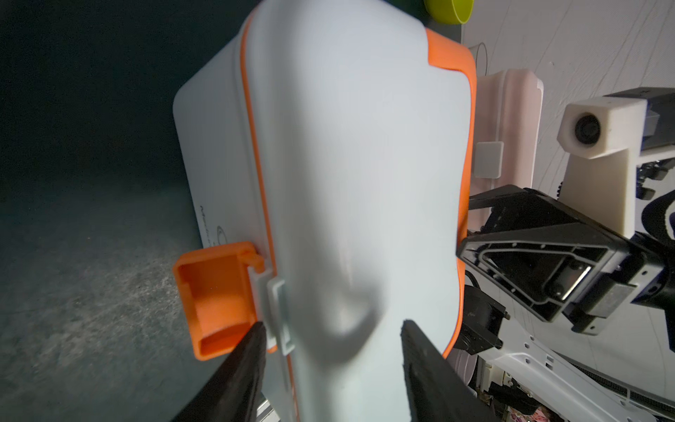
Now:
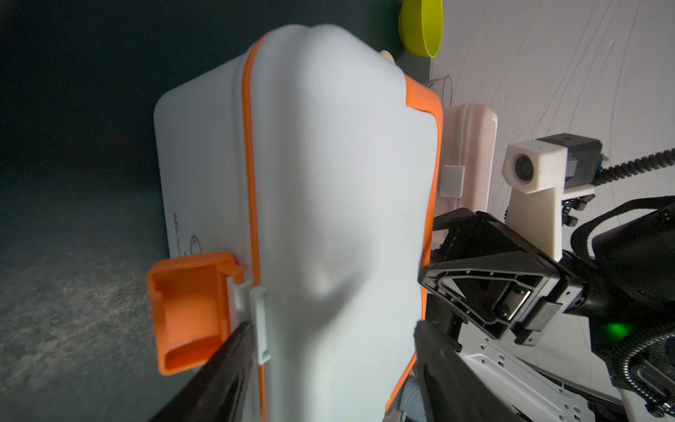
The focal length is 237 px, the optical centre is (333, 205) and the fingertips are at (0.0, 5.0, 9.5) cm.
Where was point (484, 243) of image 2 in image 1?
[533, 220]
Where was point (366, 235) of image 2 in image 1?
[388, 214]
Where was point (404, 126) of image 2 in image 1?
[428, 89]
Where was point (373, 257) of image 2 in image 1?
[399, 236]
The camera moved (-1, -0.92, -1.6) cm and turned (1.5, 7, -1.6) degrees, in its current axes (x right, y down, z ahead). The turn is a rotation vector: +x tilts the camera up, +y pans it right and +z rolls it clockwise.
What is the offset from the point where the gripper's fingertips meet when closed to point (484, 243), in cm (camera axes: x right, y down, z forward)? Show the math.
Same point in image 1: (533, 220)
Lens distortion: small, but non-square pixels can throw off triangulation
Estimated depth ≈ 20.9 cm
Right of the camera ≈ 13.4 cm
Down from the camera ≈ 3.2 cm
Offset = (right, down, depth) − fingertips = (13.4, 3.2, 20.9) − (0.0, 5.0, 9.5) = (13.4, -1.8, 11.4) cm
Between the fingers? no
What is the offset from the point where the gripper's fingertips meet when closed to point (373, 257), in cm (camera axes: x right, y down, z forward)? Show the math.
Same point in image 1: (399, 236)
Lens distortion: small
With the camera's turn undone = (399, 236) rotated by (-1.5, -7, 1.6) degrees = (368, 243)
Shift in y = 243 − 257 = -14 px
Pixels from centre = 243 − 205 = 38 px
Depth = (focal length × move down − pixels from centre × move ahead) ÷ shift = (237 × (-0.92) − 38 × (-1.6)) ÷ (-14) = (-218.04 − (-60.8)) ÷ (-14) = -157.24 ÷ (-14) = 11.2 cm
Right of the camera ≈ 1.9 cm
Down from the camera ≈ 2.3 cm
Offset = (right, down, depth) − fingertips = (1.9, 2.3, 11.2) − (0.0, 5.0, 9.5) = (1.9, -2.7, 1.7) cm
Between the fingers? no
